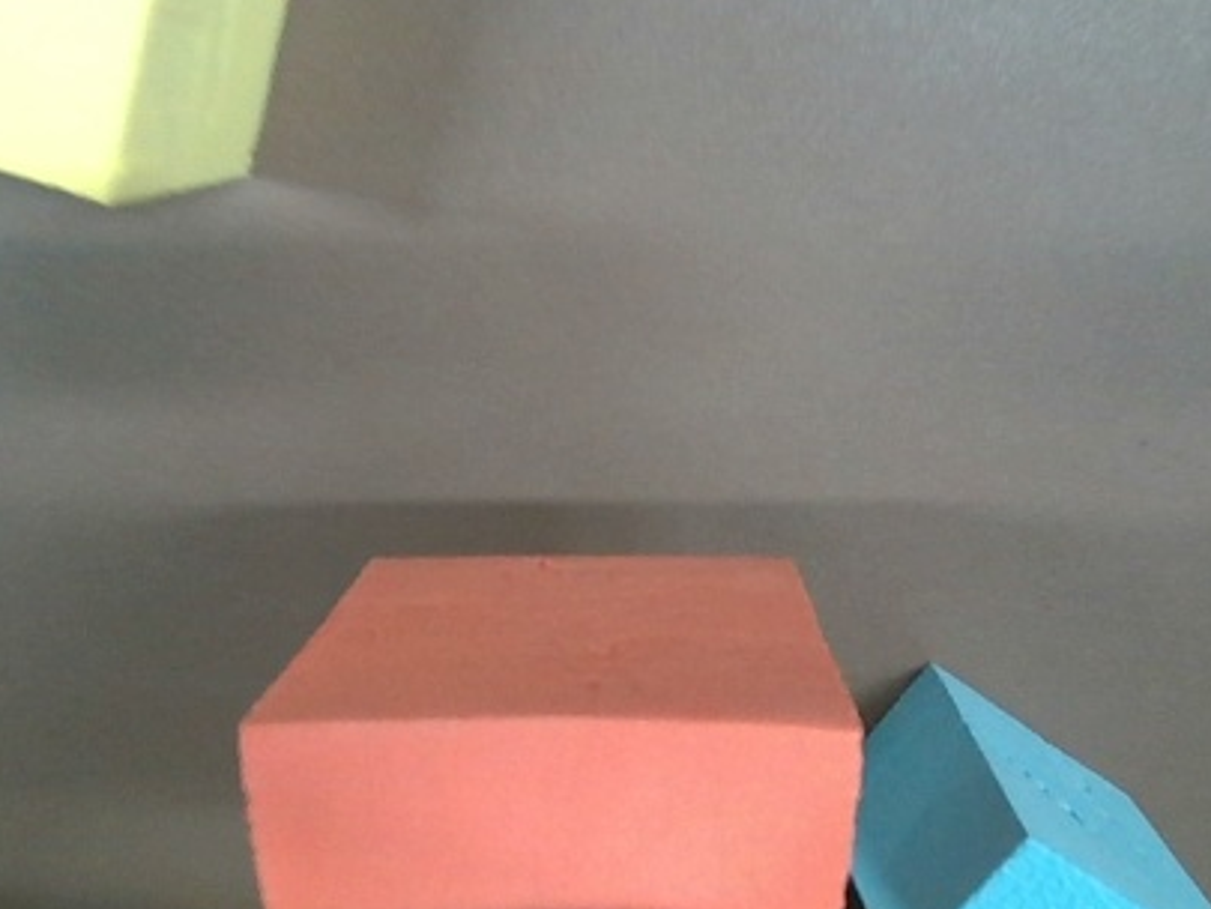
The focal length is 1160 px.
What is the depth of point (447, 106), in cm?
20.6
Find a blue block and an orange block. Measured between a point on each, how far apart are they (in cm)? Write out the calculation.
Blue block: at (997, 850), depth ~ 18.6 cm
Orange block: at (551, 790), depth ~ 11.0 cm
Difference in the image plane ~ 7.2 cm
Depth difference = 18.6 - 11.0 = 7.6 cm
Straight-line distance = sqrt(difference in the image plane**2 + depth difference**2) = sqrt(7.2**2 + 7.6**2) = 10.5 cm
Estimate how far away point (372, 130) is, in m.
0.206
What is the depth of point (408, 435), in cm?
22.2
